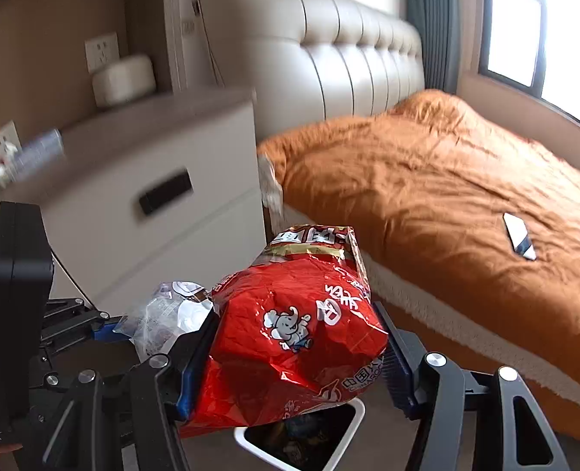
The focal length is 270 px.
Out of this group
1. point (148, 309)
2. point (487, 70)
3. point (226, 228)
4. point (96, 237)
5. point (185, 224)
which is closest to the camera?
point (148, 309)

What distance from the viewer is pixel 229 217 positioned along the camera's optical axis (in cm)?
42.4

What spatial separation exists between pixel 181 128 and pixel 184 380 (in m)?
0.291

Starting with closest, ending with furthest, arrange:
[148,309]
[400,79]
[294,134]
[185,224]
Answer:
1. [148,309]
2. [185,224]
3. [294,134]
4. [400,79]

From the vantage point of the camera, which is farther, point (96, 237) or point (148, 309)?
point (96, 237)

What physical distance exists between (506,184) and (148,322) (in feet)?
3.356

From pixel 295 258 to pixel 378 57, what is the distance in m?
1.265

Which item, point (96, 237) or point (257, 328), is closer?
point (257, 328)

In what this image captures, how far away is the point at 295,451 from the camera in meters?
0.426

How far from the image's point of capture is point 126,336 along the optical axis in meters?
0.158

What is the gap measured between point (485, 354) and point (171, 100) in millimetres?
801

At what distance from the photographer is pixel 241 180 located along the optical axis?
408 mm

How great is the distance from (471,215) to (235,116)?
58.3cm

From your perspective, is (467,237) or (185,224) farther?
(467,237)

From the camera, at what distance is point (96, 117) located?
0.355 metres

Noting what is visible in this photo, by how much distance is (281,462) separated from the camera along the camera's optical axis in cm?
36.6

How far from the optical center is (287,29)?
0.576 meters

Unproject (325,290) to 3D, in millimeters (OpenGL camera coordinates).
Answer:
(13, -21, -97)

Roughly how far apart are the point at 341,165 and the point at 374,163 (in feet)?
0.327

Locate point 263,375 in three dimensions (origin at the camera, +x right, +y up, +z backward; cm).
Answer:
(-0.8, -4.4, -7.5)

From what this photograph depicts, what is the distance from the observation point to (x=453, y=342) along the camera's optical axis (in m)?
0.508

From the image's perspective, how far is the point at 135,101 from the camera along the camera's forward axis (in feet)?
1.307

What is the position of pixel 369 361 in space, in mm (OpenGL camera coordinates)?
(27, -42, -79)
